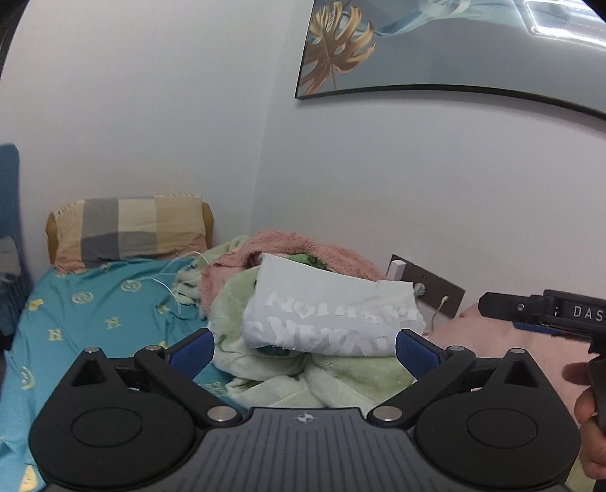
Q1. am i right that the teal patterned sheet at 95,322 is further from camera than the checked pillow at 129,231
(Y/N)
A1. N.

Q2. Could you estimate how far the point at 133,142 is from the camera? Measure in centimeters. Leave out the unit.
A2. 105.3

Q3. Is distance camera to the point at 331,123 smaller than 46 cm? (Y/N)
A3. N.

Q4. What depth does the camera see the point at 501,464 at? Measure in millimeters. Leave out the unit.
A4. 36

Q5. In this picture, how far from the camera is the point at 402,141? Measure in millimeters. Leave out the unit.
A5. 745

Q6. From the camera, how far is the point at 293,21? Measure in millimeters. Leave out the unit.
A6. 1115

